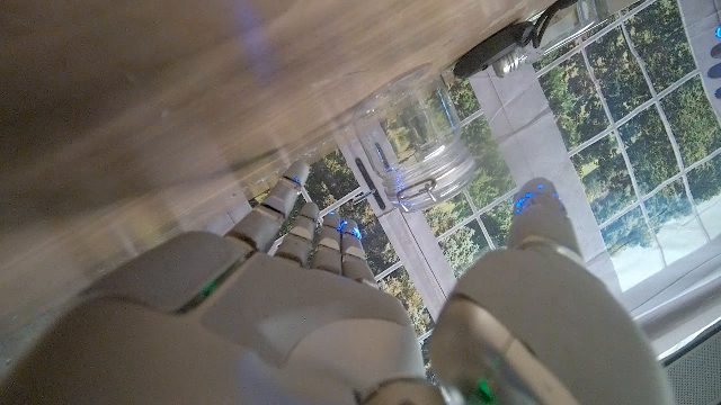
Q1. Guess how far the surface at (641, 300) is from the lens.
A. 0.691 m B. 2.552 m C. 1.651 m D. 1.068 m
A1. A

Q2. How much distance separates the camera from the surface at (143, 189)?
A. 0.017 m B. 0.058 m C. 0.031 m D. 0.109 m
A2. D

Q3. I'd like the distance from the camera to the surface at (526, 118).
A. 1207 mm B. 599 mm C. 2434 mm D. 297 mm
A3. B

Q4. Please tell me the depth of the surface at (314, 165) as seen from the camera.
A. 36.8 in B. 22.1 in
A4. B

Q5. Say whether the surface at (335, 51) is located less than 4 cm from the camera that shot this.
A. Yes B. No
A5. B

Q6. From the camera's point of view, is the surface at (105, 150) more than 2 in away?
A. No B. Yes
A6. B

